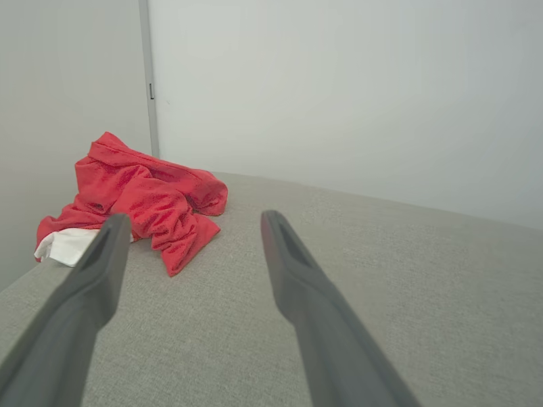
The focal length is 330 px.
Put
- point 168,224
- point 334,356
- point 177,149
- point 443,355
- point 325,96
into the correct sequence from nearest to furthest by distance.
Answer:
point 334,356 → point 443,355 → point 168,224 → point 325,96 → point 177,149

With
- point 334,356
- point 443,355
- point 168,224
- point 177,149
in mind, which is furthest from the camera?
point 177,149

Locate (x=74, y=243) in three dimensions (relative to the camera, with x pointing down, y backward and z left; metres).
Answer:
(0.045, -0.332, 0.214)

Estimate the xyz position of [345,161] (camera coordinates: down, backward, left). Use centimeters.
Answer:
(-8.4, -69.8, -14.4)

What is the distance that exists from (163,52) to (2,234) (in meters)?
0.503

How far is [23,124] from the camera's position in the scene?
0.461m

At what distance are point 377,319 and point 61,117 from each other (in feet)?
1.861

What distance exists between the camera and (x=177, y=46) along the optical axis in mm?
698

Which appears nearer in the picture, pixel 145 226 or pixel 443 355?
pixel 443 355

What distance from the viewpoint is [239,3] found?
2.067 ft

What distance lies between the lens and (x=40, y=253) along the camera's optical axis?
0.374m

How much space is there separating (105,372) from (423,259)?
32.0 centimetres

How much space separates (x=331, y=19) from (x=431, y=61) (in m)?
0.183

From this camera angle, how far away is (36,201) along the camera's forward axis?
0.507 meters

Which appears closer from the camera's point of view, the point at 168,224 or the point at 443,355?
the point at 443,355

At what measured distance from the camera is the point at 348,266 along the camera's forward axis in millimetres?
352

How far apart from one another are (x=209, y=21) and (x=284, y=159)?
32.6 centimetres

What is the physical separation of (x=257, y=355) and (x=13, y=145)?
1.585ft

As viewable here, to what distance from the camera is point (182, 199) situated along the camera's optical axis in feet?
1.255

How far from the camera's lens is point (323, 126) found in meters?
0.684

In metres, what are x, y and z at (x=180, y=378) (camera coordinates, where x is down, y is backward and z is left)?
(0.127, -0.232, 0.065)

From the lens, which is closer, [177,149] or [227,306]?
[227,306]

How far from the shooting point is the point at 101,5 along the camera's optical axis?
1.842ft
